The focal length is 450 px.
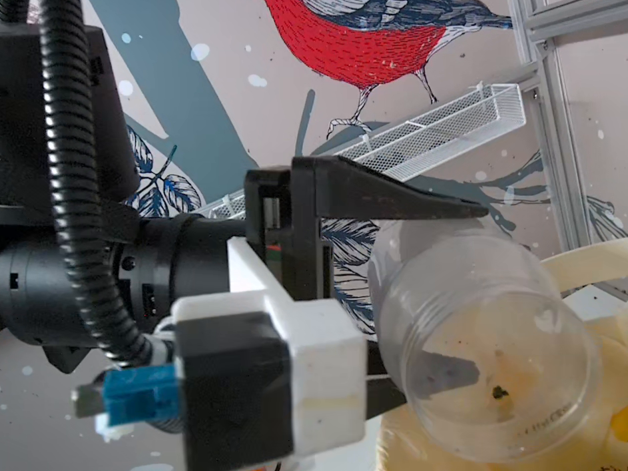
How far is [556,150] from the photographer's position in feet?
2.314

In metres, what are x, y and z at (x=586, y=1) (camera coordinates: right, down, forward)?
(0.334, -0.266, 0.525)

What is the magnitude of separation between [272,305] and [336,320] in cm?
1.9

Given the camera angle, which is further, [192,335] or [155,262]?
[155,262]

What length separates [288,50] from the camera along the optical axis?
2.166 feet

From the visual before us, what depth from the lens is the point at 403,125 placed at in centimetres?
66.5

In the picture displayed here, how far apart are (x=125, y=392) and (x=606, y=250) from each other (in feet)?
0.976

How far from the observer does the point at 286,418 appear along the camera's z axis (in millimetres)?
108

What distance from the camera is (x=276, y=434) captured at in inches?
4.26

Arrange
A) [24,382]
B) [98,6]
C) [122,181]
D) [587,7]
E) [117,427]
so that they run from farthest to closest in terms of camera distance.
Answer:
[24,382] → [98,6] → [587,7] → [122,181] → [117,427]

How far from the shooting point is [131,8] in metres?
0.635

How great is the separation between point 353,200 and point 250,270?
53 millimetres

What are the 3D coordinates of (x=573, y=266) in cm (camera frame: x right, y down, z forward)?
(18.3, 2.0, 29.0)

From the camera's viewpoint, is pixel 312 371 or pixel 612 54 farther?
pixel 612 54

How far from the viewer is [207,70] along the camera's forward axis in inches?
25.93

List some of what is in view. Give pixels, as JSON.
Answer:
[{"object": "jar", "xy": [497, 358]}]

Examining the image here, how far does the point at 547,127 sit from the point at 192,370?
0.748 metres

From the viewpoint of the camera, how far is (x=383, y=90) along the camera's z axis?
682mm
